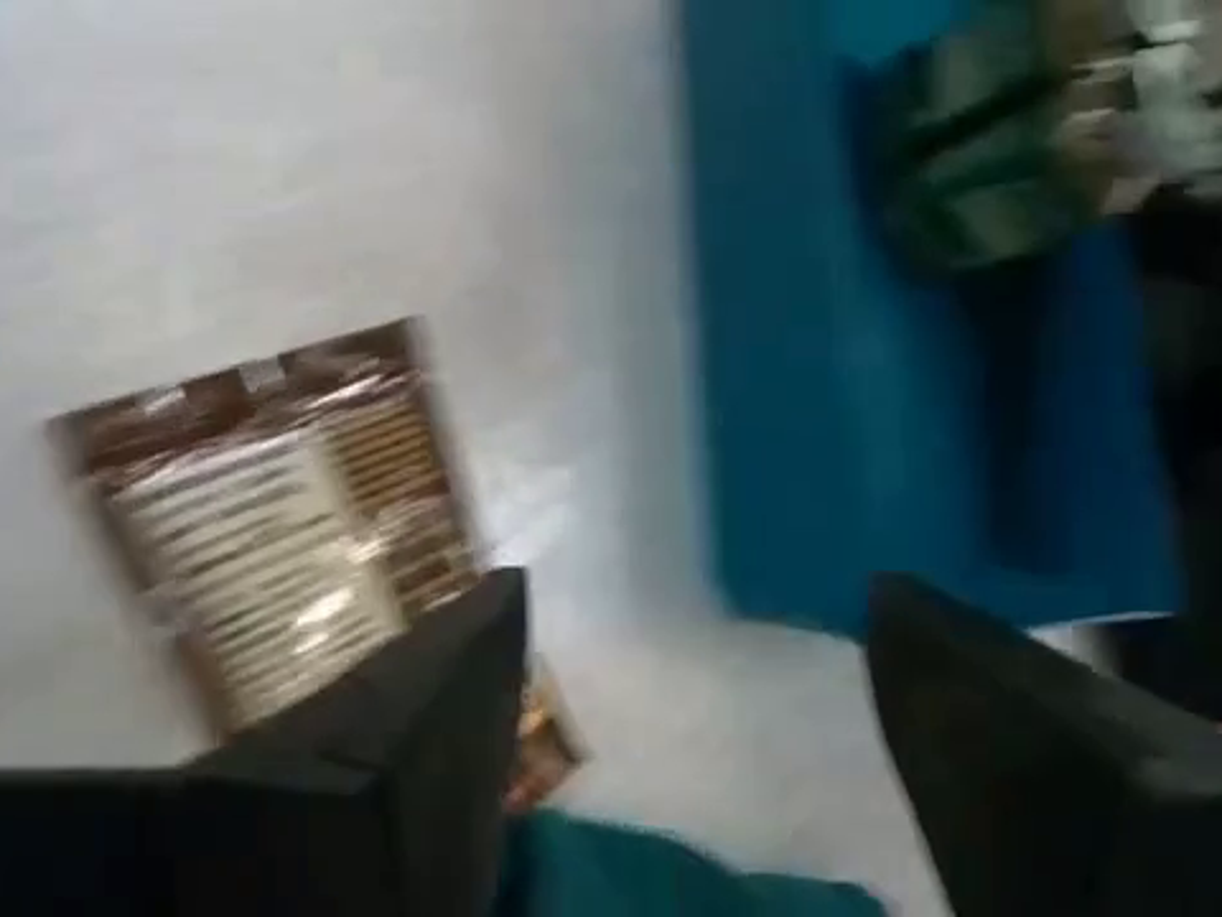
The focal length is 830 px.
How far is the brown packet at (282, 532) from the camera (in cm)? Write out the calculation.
Real span ≈ 7.4 cm
Edge pixels: (127, 580), (458, 478)
Apparent span = √((458 - 127)² + (580 - 478)²) = 346 px
Depth = focal length × real span / apparent span = 830 × 7.4 / 346 = 17.8 cm
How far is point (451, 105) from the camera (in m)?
0.23
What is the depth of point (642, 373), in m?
0.25
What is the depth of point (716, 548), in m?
0.26
